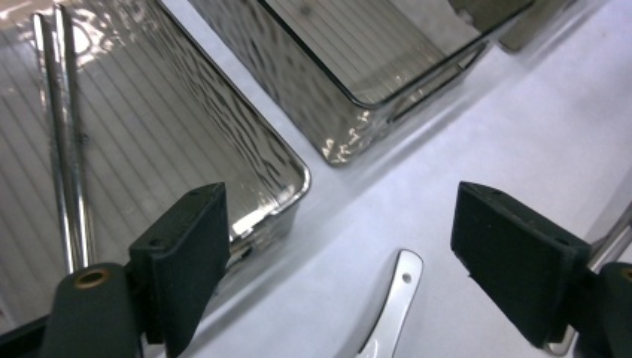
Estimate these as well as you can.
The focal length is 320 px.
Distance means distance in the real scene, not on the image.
Query: what is distance between pixel <163, 158> and pixel <109, 106>
No need to be exact. Write numbers in words.
Result: fifty-five millimetres
Query: pixel <537, 167> vs pixel <163, 158>, which is further away
Result: pixel <537, 167>
Query: Say the depth of pixel <207, 42>. No need to be exact. Write numbers in words.
Result: two hundred fifty-one millimetres
Query: So how far away from us is pixel <109, 106> in this picture? No need to be exact. Write numbers in words.
Result: two hundred nineteen millimetres
Query: closer one? pixel <248, 246> / pixel <449, 252>
Result: pixel <248, 246>
Query: What is the distance between pixel <87, 224> and pixel <207, 42>, measured point to point? No need to be exact. Write numbers in words.
Result: one hundred fifty-five millimetres
Query: Distance from pixel <449, 252> to pixel <248, 246>? No need to be exact. Write numbers in words.
Result: one hundred thirty-nine millimetres
